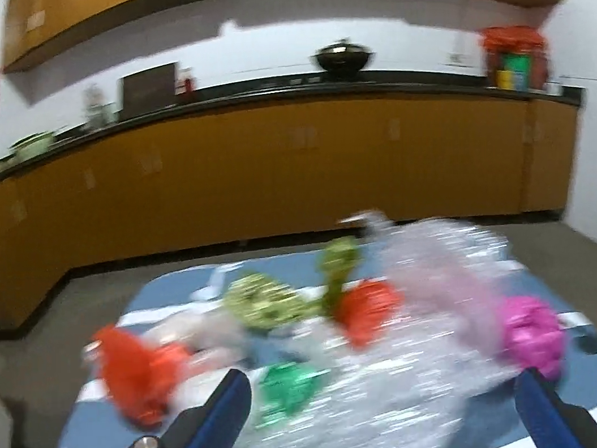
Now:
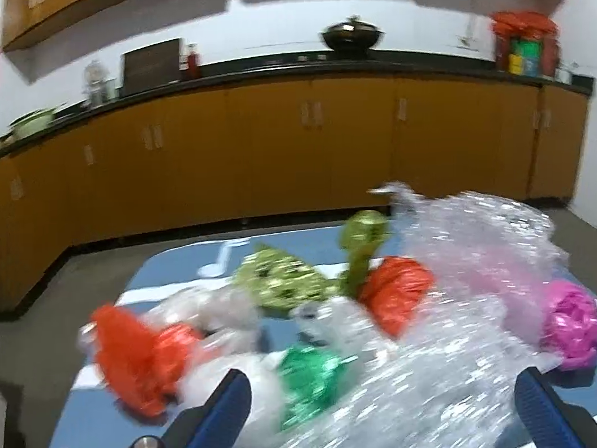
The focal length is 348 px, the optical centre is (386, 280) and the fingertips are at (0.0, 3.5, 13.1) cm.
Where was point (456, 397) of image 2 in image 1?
[408, 404]
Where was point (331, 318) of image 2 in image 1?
[310, 336]
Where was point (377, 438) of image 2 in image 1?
[336, 439]
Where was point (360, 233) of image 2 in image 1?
[335, 258]
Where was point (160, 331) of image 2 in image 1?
[156, 350]
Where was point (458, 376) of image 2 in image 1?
[411, 386]
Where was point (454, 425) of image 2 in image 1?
[406, 429]
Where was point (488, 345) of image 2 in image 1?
[440, 358]
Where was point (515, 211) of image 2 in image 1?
[473, 234]
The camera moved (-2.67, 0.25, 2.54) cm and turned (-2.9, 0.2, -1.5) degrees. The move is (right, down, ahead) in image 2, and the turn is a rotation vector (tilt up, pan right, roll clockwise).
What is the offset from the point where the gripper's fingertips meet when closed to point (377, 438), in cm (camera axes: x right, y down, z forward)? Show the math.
Same point in image 1: (336, 439)
Lens distortion: too large to triangulate
Depth ≈ 15.2 cm
Right of the camera ≈ -0.4 cm
Down from the camera ≈ 7.4 cm
From the fingertips = (right, down, depth) - fingertips = (-0.4, 7.4, 15.2) - (0.0, 3.5, 13.1) = (-0.4, 3.9, 2.1) cm
Between the fingers? no
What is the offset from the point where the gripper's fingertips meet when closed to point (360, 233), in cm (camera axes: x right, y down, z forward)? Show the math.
Same point in image 1: (335, 258)
Lens distortion: small
Without the rotation = (335, 258) rotated by (2.9, -0.2, 1.5) degrees = (334, 239)
Disparity in x = 334 - 360 = -26 px
Pixels from centre = 334 - 386 = -52 px
Depth = (focal length · move right - pixels from centre · move ahead) / disparity = (348 · (-2.67) - (-52) · 2.54) / (-26) = (-929.16 - (-132.08)) / (-26) = -797.08 / (-26) = 30.7 cm
Right of the camera = (x - centre x) · depth / focal length = (360 - 386) · 30.7 / 348 = -2.3 cm
Down from the camera = (y - centre y) · depth / focal length = (233 - 280) · 30.7 / 348 = -4.1 cm
From the fingertips = (right, down, depth) - fingertips = (-2.3, -4.1, 30.7) - (0.0, 3.5, 13.1) = (-2.3, -7.6, 17.6) cm
Between the fingers? no
